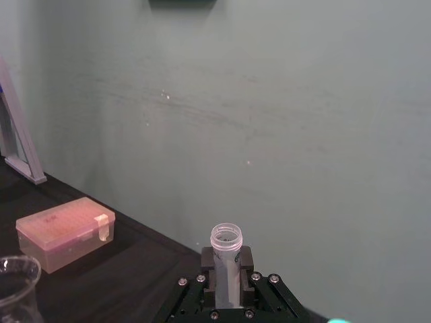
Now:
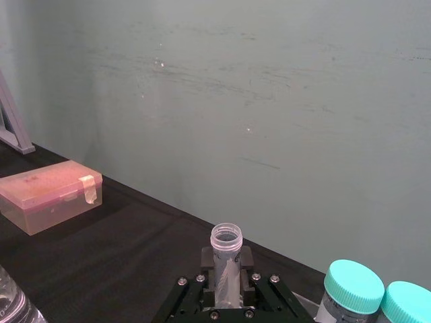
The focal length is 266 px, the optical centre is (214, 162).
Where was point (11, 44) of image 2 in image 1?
[22, 67]
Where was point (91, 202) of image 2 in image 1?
[104, 239]
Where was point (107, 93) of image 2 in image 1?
[113, 120]
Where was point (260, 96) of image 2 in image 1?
[260, 132]
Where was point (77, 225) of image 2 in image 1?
[91, 262]
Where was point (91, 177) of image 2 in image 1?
[106, 217]
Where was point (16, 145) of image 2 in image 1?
[29, 175]
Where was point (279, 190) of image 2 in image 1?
[276, 220]
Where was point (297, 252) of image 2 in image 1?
[293, 280]
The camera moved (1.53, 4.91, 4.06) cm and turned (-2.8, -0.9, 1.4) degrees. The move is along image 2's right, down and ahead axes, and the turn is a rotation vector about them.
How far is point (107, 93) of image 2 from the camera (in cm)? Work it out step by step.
Same point in image 1: (113, 120)
Lens distortion: small
Without the rotation = (113, 120) rotated by (2.8, 0.9, -1.4) degrees = (116, 109)
Parallax in y = 109 − 93 = 16 px
Pixels from centre = 109 − 162 = -53 px
Depth = (focal length × move down − pixels from centre × move ahead) / parallax = (266 × 4.91 − (-53) × 4.06) / 16 = (1306.06 − (-215.18)) / 16 = 1521.24 / 16 = 95.1 cm
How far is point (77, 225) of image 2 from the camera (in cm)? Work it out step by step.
Same point in image 1: (91, 262)
Lens distortion: small
Without the rotation = (91, 262) rotated by (2.8, 0.9, -1.4) degrees = (100, 250)
Parallax in y = 250 − 225 = 25 px
Pixels from centre = 250 − 162 = 88 px
Depth = (focal length × move down − pixels from centre × move ahead) / parallax = (266 × 4.91 − 88 × 4.06) / 25 = (1306.06 − 357.28) / 25 = 948.78 / 25 = 38.0 cm
